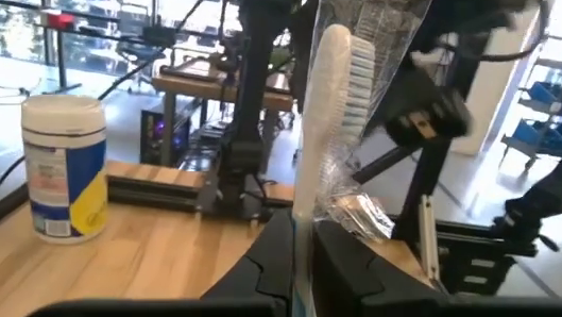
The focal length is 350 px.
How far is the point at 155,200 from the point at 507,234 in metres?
0.721

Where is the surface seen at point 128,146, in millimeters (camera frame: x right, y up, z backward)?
(-1269, 101, -2806)

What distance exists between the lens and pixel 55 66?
4.166m

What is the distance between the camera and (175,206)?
25.71 inches

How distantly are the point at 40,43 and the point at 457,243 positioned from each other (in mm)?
4979

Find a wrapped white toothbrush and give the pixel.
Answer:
[337,84]

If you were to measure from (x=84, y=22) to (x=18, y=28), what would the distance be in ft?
2.937

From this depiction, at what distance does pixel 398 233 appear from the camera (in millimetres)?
701

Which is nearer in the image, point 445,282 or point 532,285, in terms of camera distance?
point 445,282

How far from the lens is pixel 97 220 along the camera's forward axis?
0.530 metres

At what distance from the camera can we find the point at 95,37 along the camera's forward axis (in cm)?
389.9

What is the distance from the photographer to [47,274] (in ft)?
1.477

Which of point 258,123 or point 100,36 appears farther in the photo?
point 100,36

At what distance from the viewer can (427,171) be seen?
64.9 centimetres

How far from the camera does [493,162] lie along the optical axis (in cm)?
438.0

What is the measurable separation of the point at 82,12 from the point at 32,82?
1012 mm

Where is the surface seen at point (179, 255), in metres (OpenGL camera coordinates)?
(-0.161, -0.154, -0.536)

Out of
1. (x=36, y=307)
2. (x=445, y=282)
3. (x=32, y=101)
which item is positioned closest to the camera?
(x=36, y=307)
